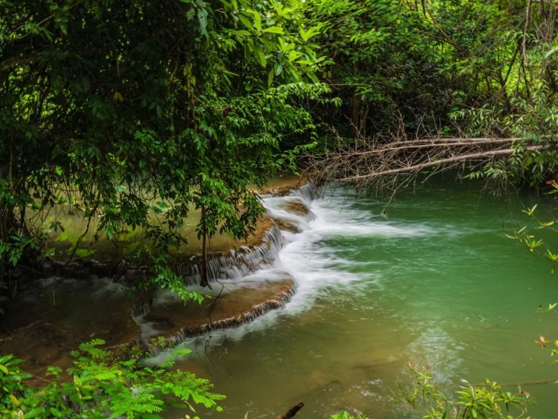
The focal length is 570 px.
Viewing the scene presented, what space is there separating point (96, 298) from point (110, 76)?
3326 millimetres

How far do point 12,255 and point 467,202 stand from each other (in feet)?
37.7

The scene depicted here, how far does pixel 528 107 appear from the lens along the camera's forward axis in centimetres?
576

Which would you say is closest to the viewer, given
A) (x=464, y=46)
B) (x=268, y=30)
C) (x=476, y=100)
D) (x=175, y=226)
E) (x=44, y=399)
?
(x=44, y=399)

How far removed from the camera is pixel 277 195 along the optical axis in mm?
13463

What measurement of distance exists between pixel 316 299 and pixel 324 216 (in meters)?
5.20

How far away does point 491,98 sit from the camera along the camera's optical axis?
288 inches

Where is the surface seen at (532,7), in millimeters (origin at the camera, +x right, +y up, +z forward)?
(3497, 2785, 7773)

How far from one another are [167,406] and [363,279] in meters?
4.47

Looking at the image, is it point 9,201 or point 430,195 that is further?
point 430,195

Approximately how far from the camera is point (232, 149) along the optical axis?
637cm

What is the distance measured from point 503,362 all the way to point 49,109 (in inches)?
228

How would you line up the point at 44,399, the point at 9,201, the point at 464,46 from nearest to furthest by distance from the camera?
the point at 44,399 < the point at 9,201 < the point at 464,46

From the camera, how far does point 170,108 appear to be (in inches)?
228

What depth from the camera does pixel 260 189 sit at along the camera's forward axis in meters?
7.63

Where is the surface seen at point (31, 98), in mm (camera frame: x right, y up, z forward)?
(-2645, 1183, 6110)

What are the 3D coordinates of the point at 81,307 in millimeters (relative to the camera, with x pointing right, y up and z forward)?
(-2533, -1260, 7335)

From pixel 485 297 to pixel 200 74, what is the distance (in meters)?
5.48

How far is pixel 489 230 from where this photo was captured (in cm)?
1185

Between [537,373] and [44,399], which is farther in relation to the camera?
[537,373]

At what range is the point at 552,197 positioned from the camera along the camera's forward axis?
1489 cm

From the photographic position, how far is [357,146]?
23.5 feet

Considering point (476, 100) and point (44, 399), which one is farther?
point (476, 100)
